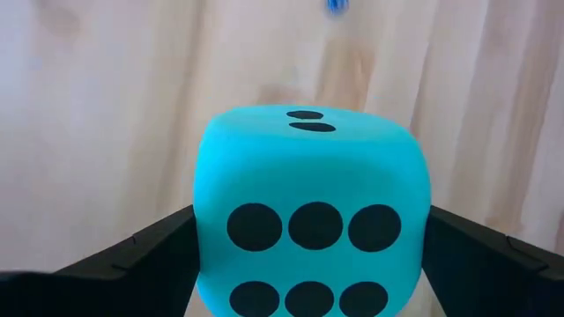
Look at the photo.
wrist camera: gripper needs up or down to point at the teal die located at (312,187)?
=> up
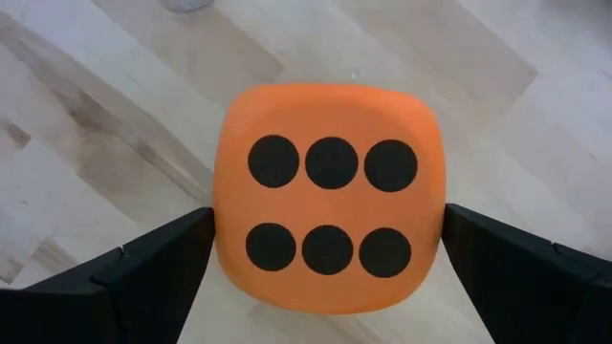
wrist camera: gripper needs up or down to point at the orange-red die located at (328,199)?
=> up
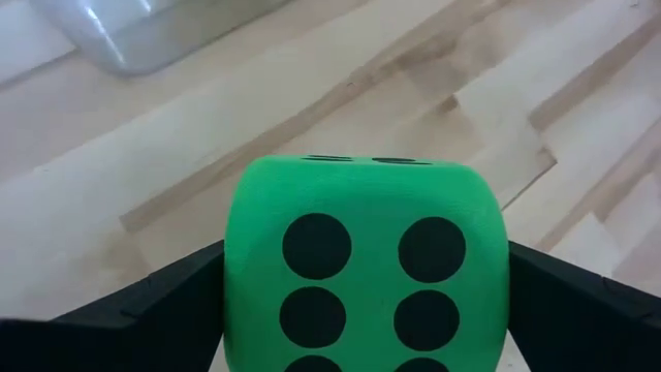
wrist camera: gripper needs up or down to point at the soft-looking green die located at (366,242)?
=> up
